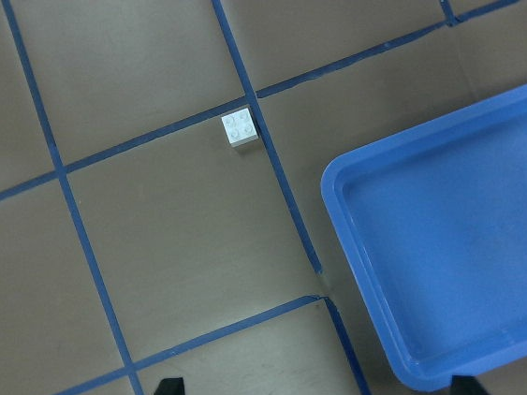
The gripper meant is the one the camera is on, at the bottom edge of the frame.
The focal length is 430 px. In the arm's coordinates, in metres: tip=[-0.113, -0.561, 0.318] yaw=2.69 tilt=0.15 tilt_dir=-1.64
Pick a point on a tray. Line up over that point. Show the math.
Tray: at (455, 211)
Going straight down, the gripper lands at: (314, 288)
Error right in the picture ≈ 0.154 m
Error up in the picture ≈ 0.083 m
Picture right, in the arm's axes = (cos(yaw), sin(yaw)) = (cos(2.69), sin(2.69)) = (-0.900, 0.436)
Picture up, in the arm's axes = (-sin(yaw), cos(yaw)) = (-0.436, -0.900)
Move = error right * picture right + error up * picture up = 0.154 * (-0.900, 0.436) + 0.083 * (-0.436, -0.900) = (-0.175, -0.008) m
Goal = tip + move = (-0.113, -0.561) + (-0.175, -0.008) = (-0.288, -0.569) m
Length of the move = sqrt((-0.175)^2 + (-0.008)^2) = 0.175 m
Lined up to begin with (within 0.02 m)? 0.175 >= 0.02, so no
